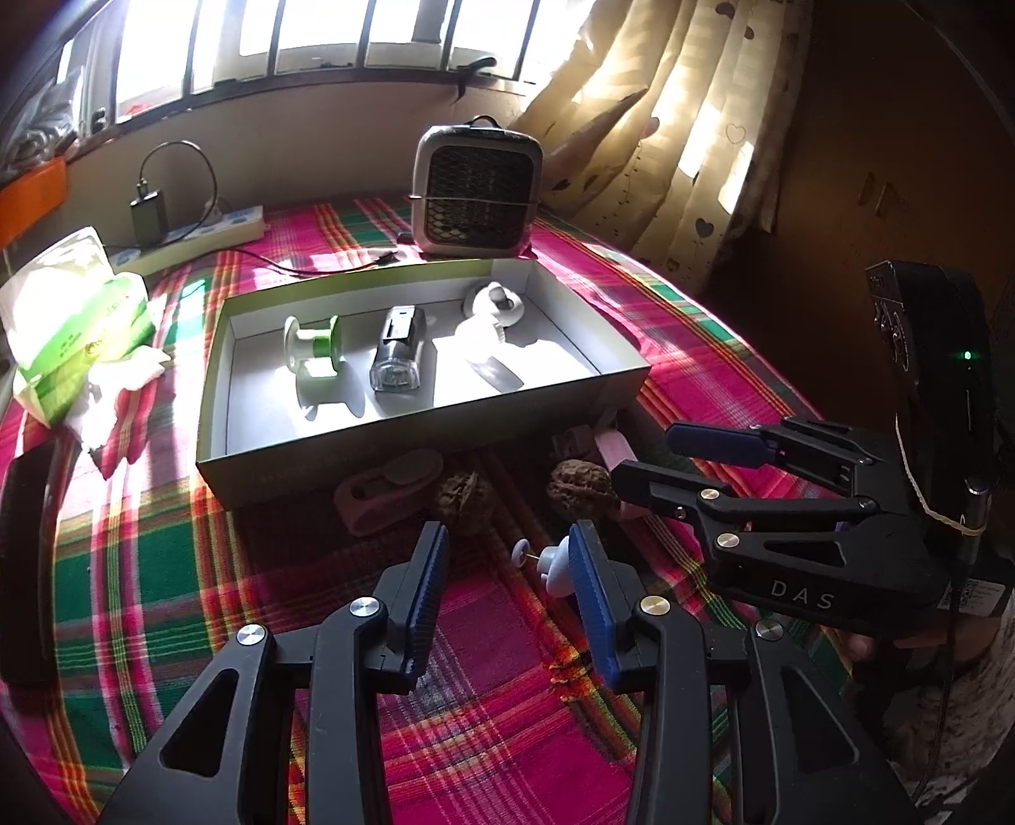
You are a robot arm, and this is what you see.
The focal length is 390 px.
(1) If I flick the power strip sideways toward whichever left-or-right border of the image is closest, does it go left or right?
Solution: Left
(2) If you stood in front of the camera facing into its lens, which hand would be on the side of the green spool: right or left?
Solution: Right
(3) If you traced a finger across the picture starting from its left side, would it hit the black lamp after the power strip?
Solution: Yes
